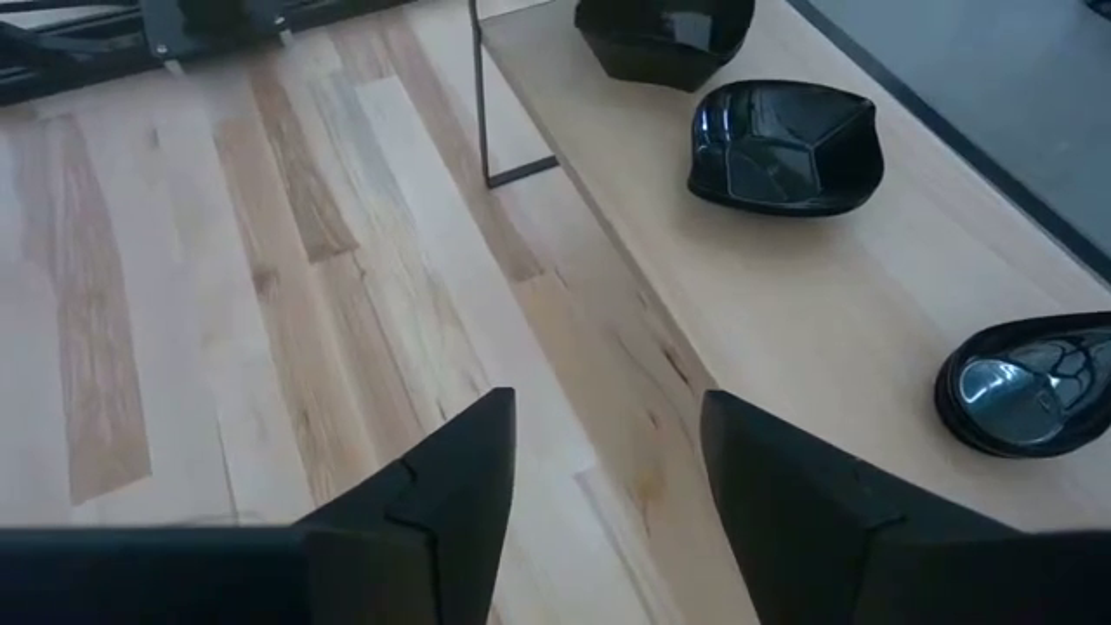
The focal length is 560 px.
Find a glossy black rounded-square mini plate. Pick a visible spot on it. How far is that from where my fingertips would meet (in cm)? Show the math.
Where the fingertips would meet: pixel (614, 415), depth ≈ 10.9 cm
Glossy black rounded-square mini plate: pixel (788, 157), depth ≈ 27.0 cm
Ahead = object depth − fingertip depth = 27.0 − 10.9 = 16.1 cm
Right of the fingertips ≈ 10.0 cm
Down from the fingertips ≈ -9.8 cm
Total distance = √(ahead² + right² + down²) = √(16.1² + 10.0² + (-9.8)²) = 21.3 cm
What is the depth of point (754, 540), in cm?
8.4
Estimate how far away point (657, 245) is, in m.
0.269
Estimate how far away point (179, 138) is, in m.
0.495
